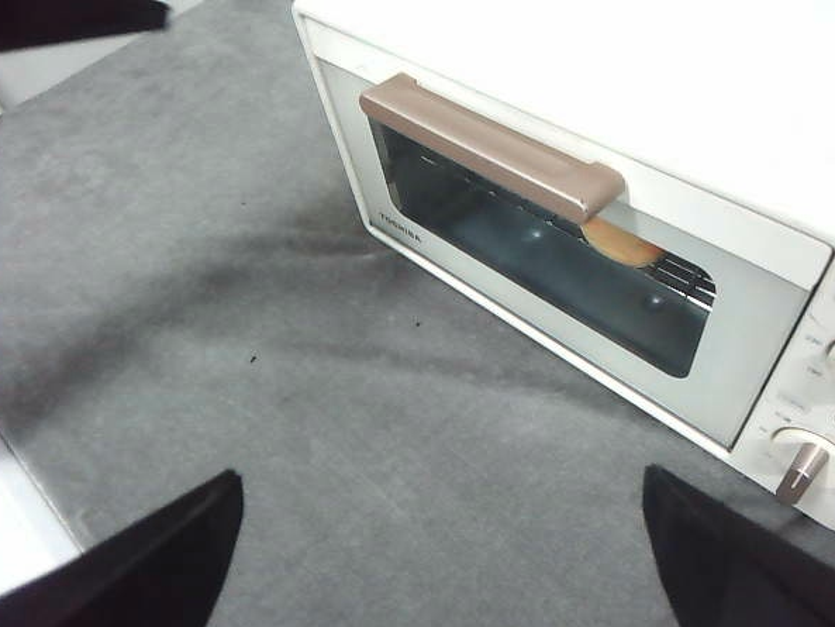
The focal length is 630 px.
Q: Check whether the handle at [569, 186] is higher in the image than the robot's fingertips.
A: Yes.
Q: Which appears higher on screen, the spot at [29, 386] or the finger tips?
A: The spot at [29, 386] is higher in the image.
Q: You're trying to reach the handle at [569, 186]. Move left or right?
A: right
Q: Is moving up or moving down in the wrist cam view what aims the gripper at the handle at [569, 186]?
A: Up.
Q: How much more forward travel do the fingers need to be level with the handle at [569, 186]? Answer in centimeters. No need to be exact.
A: Close to 16cm.
